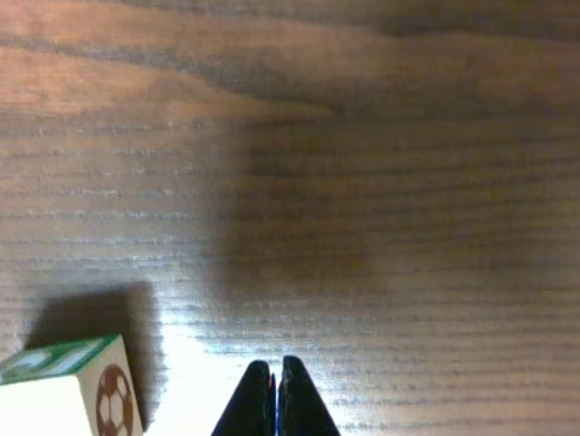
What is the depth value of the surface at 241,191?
about 125 millimeters
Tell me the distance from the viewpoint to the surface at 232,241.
about 126 millimeters
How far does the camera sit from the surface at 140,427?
about 126 millimeters
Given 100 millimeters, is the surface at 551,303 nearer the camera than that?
no
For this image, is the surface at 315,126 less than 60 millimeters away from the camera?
no
